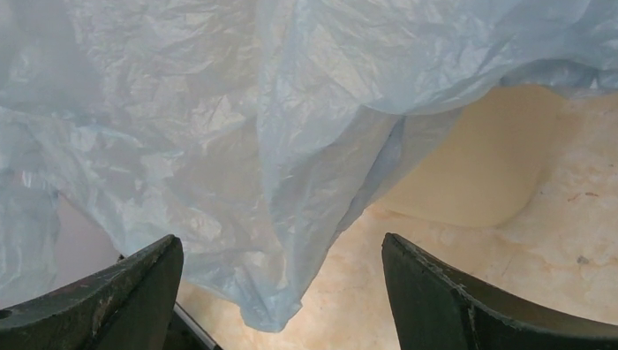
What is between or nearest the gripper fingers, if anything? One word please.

Plastic

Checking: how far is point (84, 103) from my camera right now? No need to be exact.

roughly 0.21 m

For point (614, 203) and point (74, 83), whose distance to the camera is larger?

point (614, 203)

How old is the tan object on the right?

Can't tell from a photo

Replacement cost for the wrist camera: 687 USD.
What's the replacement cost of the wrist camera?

The wrist camera costs 687 USD to replace.

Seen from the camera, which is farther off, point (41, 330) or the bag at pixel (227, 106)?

the bag at pixel (227, 106)

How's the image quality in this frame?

Evenly lit, slightly soft

